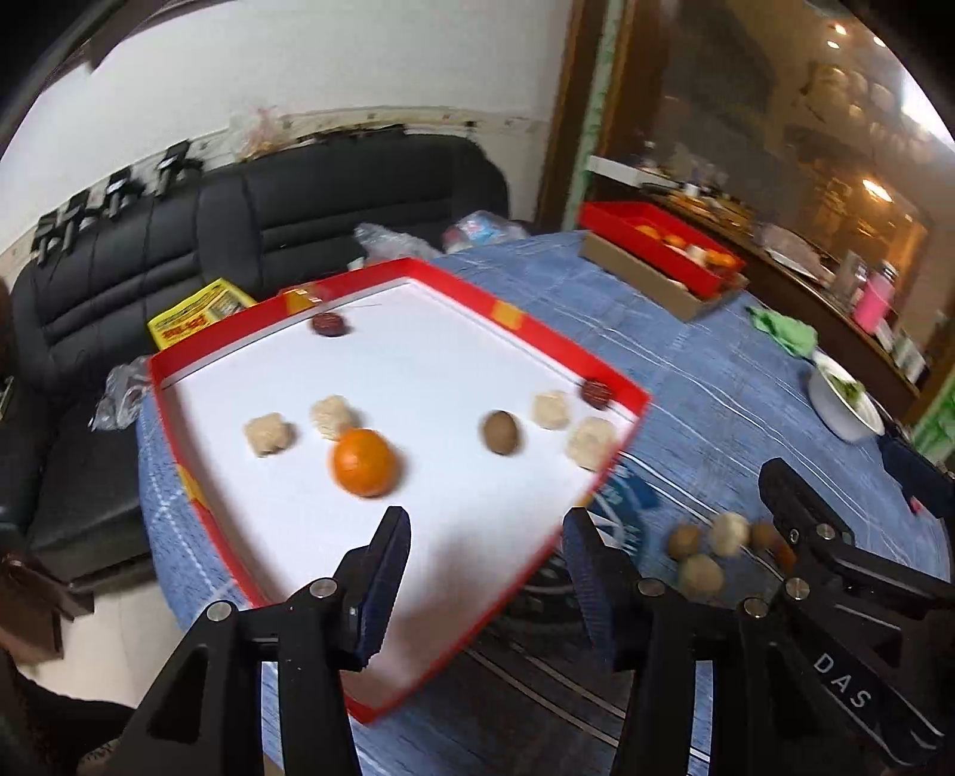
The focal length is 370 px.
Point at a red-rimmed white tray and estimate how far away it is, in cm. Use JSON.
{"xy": [433, 354], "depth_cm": 27.5}
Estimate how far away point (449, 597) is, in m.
0.156
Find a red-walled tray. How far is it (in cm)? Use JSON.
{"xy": [615, 222], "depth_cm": 45.0}
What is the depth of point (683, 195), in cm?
79.5
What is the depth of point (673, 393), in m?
0.302
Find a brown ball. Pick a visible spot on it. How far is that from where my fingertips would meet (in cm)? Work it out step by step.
Where the fingertips would meet: pixel (479, 519), depth ≈ 13.1 cm
Brown ball: pixel (499, 429), depth ≈ 20.7 cm
Forward = object depth - fingertip depth = 20.7 - 13.1 = 7.6 cm
Right of the fingertips ≈ 1.1 cm
Down from the fingertips ≈ -3.1 cm
Total distance = √(forward² + right² + down²) = √(7.6² + 1.1² + (-3.1)²) = 8.3 cm
